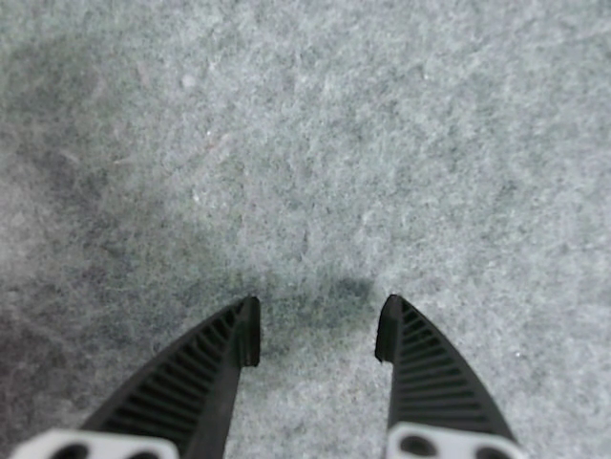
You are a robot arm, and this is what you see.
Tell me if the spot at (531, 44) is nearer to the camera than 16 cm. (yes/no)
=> yes
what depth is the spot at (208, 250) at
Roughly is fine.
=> Roughly 14 cm from the viewpoint.
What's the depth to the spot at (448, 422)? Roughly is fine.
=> The camera is 8 cm from the spot at (448, 422).
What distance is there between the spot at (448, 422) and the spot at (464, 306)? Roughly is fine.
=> I get 6 cm.
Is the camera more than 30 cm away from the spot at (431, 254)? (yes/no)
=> no
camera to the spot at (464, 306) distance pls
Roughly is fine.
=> Approximately 13 cm.
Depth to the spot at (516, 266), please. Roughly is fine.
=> Somewhere near 13 cm.
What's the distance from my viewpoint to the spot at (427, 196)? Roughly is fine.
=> The spot at (427, 196) sits about 13 cm away.
